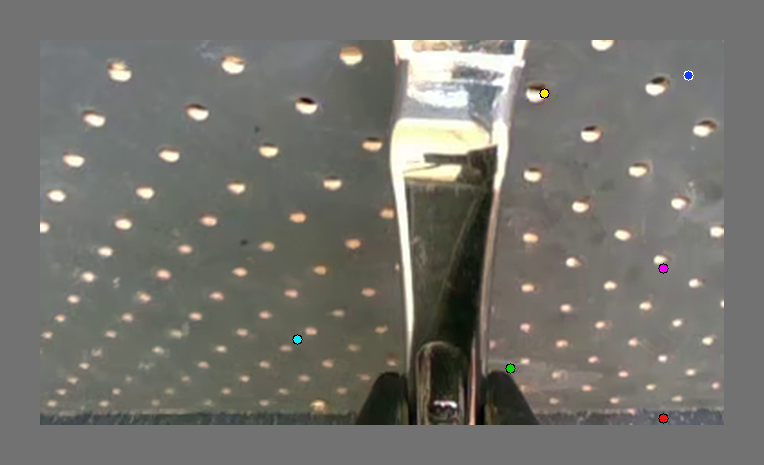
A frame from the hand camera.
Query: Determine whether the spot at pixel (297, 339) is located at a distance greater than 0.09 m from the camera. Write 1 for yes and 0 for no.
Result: 1
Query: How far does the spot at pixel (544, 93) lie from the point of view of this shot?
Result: It's roughly 0.124 m from the lens.
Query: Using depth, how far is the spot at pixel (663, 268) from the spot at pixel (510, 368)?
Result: Best guess: 0.081 m.
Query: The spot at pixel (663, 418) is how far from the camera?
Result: Around 0.251 m.
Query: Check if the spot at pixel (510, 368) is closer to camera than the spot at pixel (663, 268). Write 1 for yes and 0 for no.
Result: 0
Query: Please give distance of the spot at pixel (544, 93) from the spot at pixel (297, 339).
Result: It's about 0.137 m.
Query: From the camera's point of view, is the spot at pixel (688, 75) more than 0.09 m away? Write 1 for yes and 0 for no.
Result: 1
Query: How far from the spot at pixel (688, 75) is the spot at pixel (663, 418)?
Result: Close to 0.186 m.
